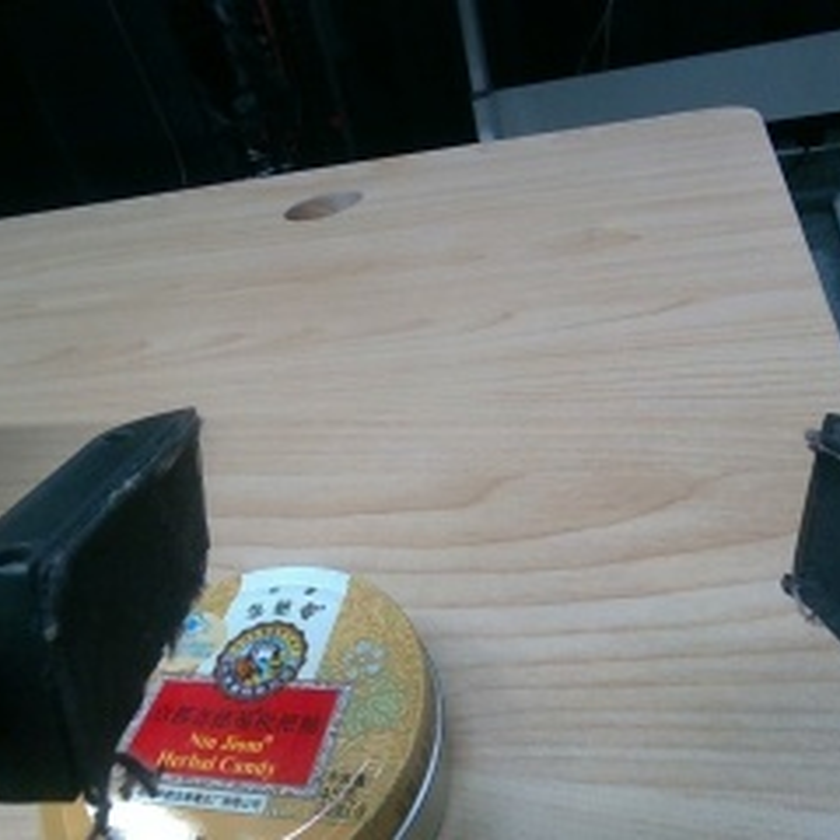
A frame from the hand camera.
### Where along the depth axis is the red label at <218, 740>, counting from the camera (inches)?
I'd estimate 5.2 in.

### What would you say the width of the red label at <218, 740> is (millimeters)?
roughly 14 mm

